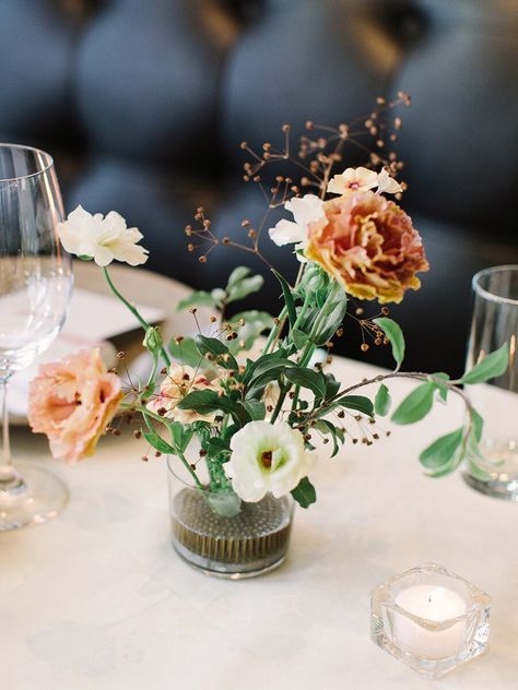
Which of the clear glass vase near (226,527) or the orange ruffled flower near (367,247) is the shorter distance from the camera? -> The orange ruffled flower
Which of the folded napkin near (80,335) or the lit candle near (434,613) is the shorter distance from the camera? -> The lit candle
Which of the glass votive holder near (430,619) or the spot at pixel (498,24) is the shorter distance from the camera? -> The glass votive holder near (430,619)
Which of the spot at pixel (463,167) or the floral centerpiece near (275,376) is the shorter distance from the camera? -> The floral centerpiece near (275,376)
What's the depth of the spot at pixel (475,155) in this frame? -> 1618 mm
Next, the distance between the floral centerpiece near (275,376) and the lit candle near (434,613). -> 170 mm
